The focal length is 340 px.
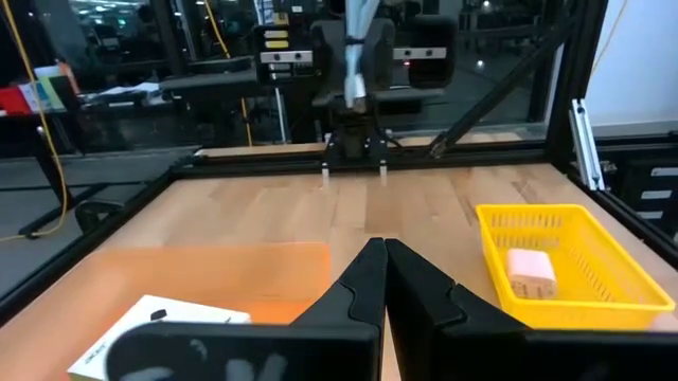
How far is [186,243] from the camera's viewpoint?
0.48m

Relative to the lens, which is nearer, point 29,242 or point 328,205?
point 328,205

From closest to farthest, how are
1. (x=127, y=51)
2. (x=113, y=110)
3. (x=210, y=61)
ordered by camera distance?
(x=210, y=61), (x=113, y=110), (x=127, y=51)

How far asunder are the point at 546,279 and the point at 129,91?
7.508 ft

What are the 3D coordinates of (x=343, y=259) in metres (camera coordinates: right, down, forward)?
(0.002, 0.080, 0.417)

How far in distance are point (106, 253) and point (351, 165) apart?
0.40 m

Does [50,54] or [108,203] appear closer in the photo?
[108,203]

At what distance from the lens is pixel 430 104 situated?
95.0 cm

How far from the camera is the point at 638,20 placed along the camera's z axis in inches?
105.55

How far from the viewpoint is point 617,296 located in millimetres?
302

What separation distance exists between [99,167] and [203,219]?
3449mm

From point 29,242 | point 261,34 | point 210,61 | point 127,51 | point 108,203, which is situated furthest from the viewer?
point 127,51

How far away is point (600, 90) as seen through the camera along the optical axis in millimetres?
2903

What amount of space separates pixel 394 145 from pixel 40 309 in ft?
1.85

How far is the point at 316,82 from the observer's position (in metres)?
0.33

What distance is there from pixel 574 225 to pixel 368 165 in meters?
0.34

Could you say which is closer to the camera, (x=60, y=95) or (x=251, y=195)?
(x=251, y=195)

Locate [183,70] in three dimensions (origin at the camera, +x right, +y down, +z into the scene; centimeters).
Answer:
(-46.6, -36.4, 100.2)

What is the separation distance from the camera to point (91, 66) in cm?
324.4

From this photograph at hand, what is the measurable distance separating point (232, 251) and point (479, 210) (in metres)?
0.27

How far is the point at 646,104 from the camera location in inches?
117.88

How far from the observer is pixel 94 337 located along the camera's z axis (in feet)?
1.11

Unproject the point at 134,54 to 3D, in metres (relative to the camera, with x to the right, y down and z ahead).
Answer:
(-1.942, -1.300, 3.164)
